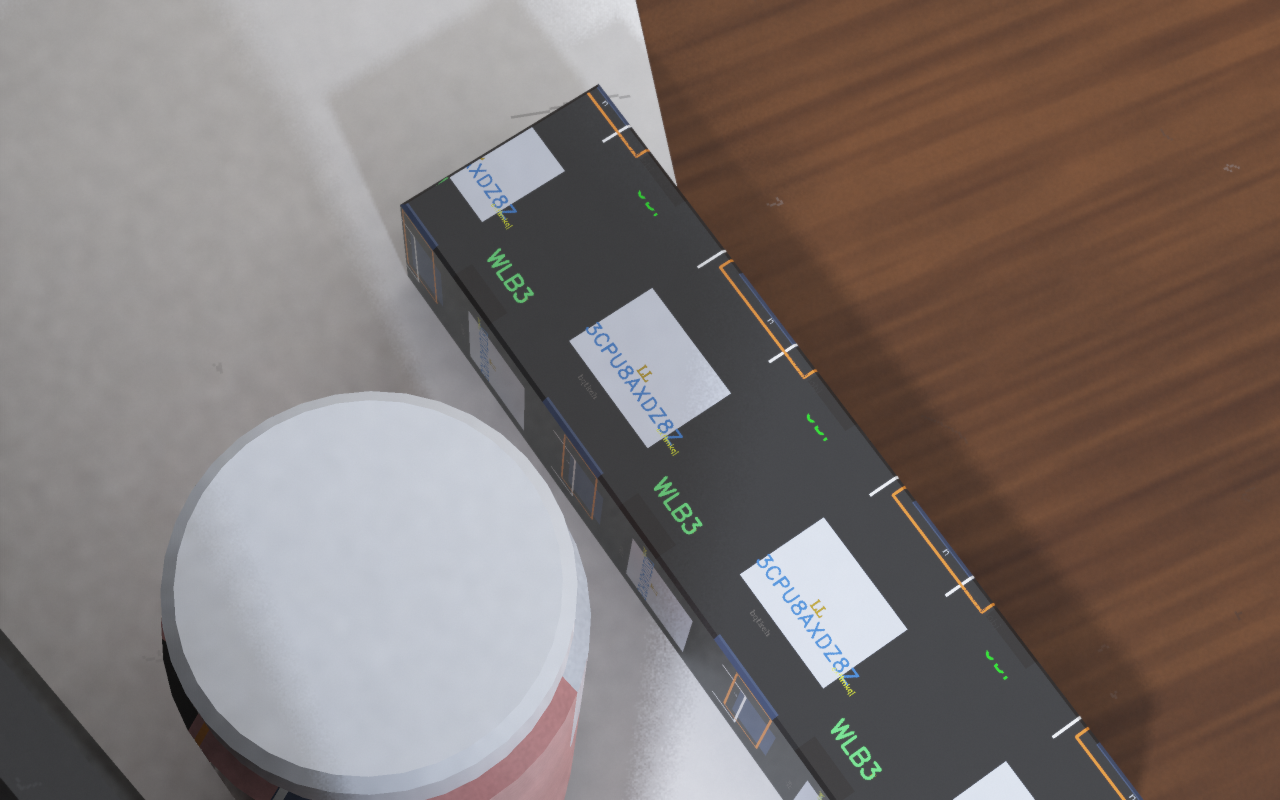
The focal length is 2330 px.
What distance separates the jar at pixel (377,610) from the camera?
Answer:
roughly 30.9 centimeters
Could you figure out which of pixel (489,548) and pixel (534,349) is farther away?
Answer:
pixel (534,349)
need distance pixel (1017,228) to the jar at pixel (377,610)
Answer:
roughly 20.7 centimeters
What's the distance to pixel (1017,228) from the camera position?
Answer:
roughly 47.1 centimeters
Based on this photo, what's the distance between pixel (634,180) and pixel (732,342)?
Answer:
roughly 3.6 centimeters
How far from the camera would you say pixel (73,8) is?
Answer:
roughly 47.4 centimeters
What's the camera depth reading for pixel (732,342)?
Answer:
roughly 41.9 centimeters
